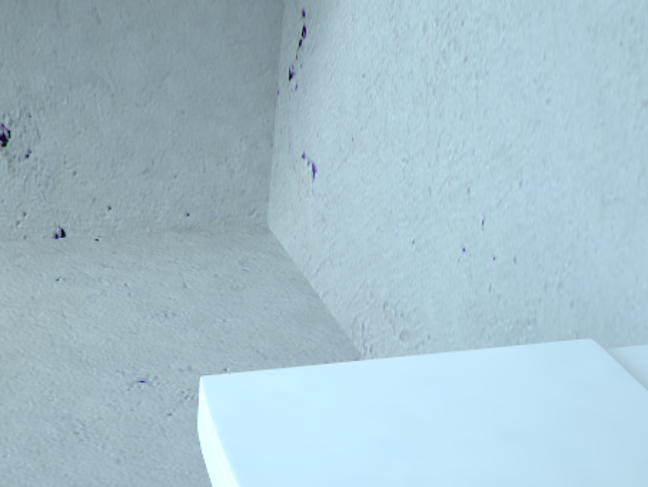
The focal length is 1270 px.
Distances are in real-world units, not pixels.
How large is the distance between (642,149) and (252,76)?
3.49 feet

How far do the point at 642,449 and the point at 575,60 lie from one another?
46 cm

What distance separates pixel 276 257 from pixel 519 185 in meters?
0.81

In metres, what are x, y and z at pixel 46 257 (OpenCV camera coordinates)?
(-0.45, 0.02, 2.06)

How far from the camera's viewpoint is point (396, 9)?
1.66 meters

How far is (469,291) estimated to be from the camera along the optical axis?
4.95 feet

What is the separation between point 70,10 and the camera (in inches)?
77.8

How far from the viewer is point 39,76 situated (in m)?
2.00

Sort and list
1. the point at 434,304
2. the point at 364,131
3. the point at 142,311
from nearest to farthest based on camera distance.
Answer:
the point at 434,304, the point at 364,131, the point at 142,311

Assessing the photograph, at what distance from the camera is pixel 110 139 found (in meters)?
2.09

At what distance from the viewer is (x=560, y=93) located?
4.24ft

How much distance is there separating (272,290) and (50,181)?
414 millimetres

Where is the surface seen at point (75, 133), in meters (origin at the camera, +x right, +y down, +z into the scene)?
(-0.41, -0.18, 2.06)

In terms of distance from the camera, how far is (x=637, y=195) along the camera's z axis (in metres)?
1.18

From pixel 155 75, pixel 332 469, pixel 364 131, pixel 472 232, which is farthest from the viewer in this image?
pixel 155 75

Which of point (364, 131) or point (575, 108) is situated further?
point (364, 131)

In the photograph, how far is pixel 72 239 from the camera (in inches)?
83.8

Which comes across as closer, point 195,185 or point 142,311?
point 142,311

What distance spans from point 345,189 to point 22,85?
55 centimetres

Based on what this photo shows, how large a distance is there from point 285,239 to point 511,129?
83 cm

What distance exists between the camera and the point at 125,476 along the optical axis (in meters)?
1.53

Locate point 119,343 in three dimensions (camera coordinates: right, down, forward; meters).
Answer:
(-0.30, 0.14, 1.82)

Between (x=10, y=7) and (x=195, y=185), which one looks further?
(x=195, y=185)
